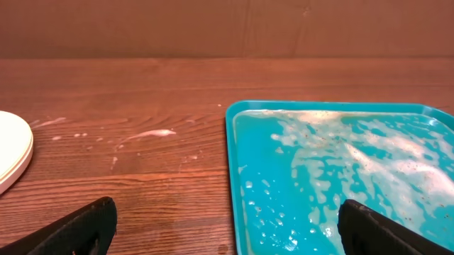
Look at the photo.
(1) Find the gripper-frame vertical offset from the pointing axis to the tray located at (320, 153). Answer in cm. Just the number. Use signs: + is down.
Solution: +11.0
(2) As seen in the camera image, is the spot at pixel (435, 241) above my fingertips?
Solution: no
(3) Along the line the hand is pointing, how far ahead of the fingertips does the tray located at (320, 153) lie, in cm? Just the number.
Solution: 21.7
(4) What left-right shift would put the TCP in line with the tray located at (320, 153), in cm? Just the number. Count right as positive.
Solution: +13.7
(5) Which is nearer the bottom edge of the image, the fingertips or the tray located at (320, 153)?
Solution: the fingertips
